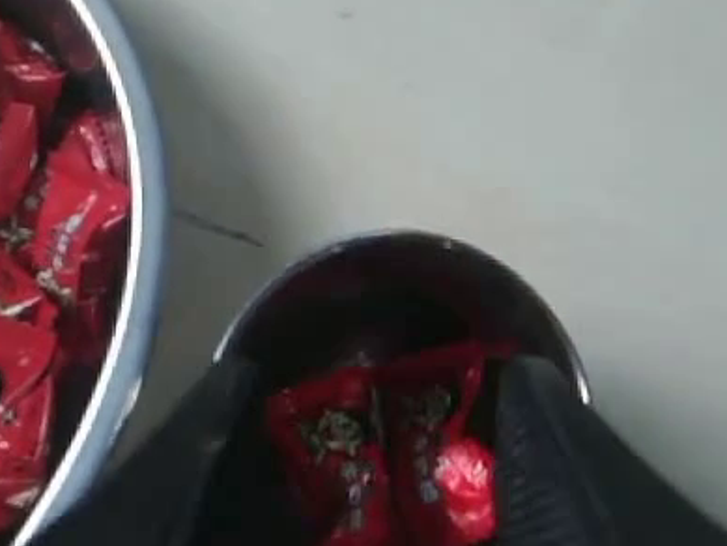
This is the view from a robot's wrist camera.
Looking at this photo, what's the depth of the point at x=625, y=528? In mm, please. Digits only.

80

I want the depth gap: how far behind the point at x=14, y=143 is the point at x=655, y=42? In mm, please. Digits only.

41

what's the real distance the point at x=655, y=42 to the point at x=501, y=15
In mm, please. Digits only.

46

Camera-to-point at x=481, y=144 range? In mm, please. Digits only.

254

